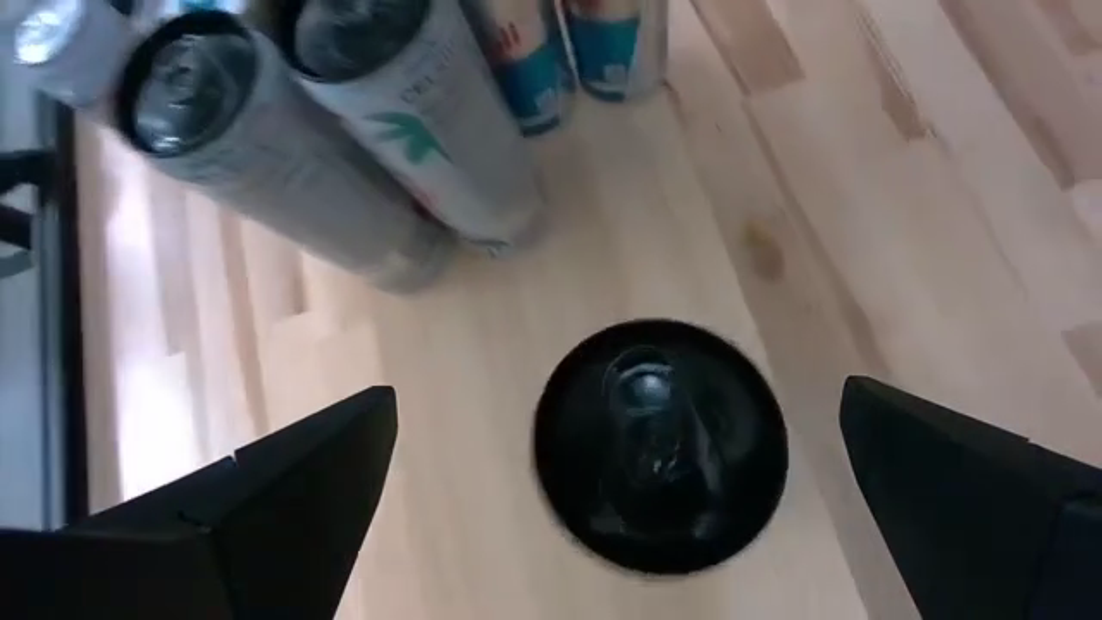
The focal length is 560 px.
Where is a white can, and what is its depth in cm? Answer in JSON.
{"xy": [422, 111], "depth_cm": 18.2}
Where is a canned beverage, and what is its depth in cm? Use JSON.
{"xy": [216, 112], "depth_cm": 17.2}
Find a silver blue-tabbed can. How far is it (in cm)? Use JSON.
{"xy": [522, 74], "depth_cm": 27.1}
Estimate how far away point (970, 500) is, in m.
0.073
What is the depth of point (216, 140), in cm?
17.0
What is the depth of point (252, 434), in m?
0.363
